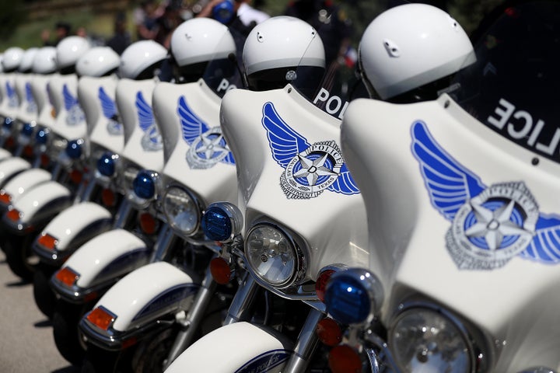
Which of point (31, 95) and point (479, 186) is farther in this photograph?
point (31, 95)

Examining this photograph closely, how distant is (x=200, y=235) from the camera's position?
3.30 meters

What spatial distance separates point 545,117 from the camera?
2068mm

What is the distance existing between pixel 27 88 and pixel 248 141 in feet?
16.4

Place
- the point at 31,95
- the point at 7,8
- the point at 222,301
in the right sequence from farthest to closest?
the point at 7,8 > the point at 31,95 > the point at 222,301

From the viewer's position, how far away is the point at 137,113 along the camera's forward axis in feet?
14.2

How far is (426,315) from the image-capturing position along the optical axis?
1951mm

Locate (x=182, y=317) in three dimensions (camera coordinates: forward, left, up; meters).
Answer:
(3.35, 0.44, -0.59)

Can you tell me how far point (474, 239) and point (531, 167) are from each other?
27 cm

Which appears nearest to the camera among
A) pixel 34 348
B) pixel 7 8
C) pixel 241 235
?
pixel 241 235

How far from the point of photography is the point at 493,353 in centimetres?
193

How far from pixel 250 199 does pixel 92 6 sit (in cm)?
2889

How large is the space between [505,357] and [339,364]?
0.61m

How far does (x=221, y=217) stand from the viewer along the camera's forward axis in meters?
2.82

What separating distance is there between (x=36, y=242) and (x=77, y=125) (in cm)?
148

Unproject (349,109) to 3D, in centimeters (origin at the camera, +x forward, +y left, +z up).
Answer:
(224, -21, 23)

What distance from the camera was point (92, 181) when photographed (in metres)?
5.02

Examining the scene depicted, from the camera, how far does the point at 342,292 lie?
2.05m

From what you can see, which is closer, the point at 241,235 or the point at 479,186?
the point at 479,186

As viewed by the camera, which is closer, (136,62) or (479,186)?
(479,186)

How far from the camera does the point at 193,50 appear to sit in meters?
3.94

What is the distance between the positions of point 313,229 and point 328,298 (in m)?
0.48

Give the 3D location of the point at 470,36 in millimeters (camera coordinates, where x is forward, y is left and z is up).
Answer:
(2672, -692, 545)
